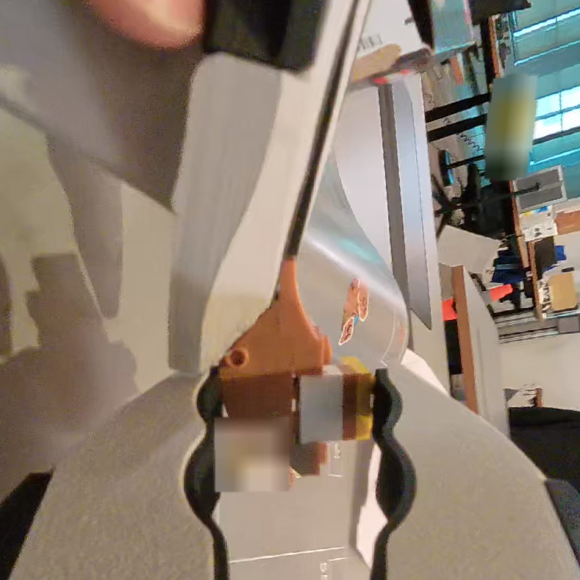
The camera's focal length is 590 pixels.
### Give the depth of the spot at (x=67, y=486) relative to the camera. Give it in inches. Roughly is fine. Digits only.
3

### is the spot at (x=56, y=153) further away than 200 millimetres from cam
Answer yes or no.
no

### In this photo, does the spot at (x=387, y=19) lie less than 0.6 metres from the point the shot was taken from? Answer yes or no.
yes

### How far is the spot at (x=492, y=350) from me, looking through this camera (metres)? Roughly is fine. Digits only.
2.19

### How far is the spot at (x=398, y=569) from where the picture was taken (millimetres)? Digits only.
71

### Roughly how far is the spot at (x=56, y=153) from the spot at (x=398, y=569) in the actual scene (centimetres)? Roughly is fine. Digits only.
14

